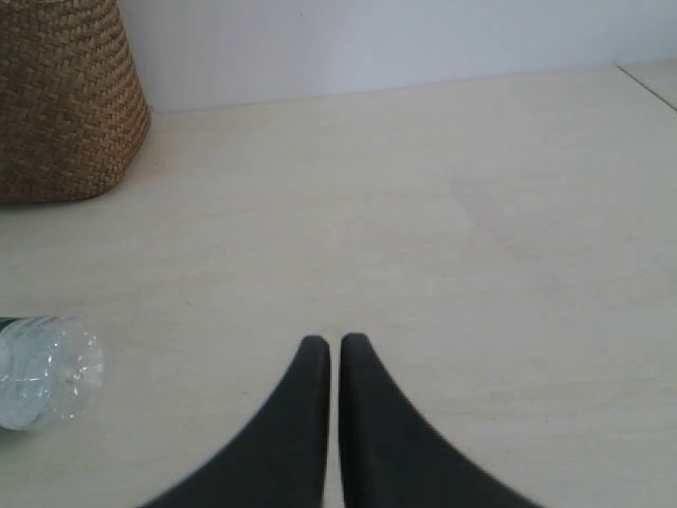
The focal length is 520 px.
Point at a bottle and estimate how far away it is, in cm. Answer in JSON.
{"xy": [48, 370], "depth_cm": 28.9}
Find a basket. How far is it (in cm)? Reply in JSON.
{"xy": [62, 106], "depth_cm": 45.2}
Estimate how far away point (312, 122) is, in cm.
60.5
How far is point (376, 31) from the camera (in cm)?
61.3
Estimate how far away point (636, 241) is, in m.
0.384
